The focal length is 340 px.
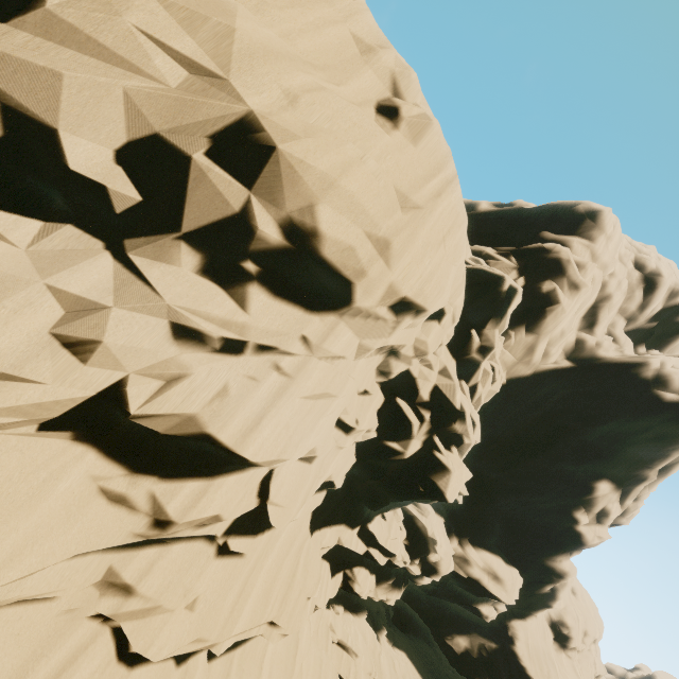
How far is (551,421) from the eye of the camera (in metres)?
25.3

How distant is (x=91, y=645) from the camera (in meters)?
6.70

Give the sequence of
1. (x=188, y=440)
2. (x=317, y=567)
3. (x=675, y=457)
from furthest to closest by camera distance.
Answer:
(x=675, y=457)
(x=317, y=567)
(x=188, y=440)

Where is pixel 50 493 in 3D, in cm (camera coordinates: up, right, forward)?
(-235, -440, 516)

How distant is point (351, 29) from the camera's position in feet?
27.1

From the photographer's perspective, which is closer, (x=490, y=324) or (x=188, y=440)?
(x=188, y=440)

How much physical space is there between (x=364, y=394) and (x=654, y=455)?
28508mm

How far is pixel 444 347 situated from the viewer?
48.6ft

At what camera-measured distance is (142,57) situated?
14.5 ft

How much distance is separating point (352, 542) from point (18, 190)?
17.1m

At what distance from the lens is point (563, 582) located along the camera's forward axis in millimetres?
29359

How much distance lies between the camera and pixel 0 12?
388 cm

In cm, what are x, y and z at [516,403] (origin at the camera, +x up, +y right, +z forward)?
(-468, 1288, 2475)

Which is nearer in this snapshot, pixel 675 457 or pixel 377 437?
pixel 377 437

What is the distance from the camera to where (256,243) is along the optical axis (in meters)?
5.54

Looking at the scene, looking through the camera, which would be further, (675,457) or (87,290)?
(675,457)

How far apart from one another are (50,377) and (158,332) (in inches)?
56.2

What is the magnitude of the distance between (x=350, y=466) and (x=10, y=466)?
10.1m

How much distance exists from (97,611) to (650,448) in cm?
3419

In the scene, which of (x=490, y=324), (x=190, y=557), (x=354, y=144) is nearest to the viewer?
(x=354, y=144)

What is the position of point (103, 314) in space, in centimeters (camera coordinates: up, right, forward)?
(35, -332, 477)

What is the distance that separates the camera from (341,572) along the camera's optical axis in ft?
59.6

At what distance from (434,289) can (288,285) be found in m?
3.55
